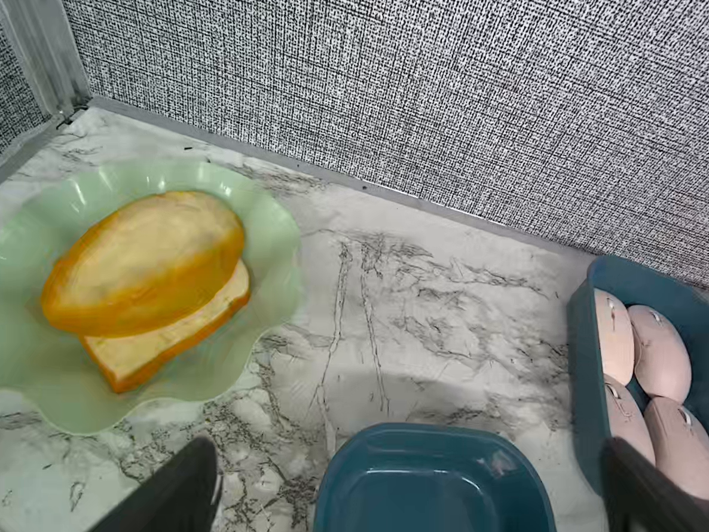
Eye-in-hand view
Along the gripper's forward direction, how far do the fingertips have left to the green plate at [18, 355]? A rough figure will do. approximately 6 inches
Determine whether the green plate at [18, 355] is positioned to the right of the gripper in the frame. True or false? false
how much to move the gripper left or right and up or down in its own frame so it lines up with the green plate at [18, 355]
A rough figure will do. left by 10 inches, down by 4 inches
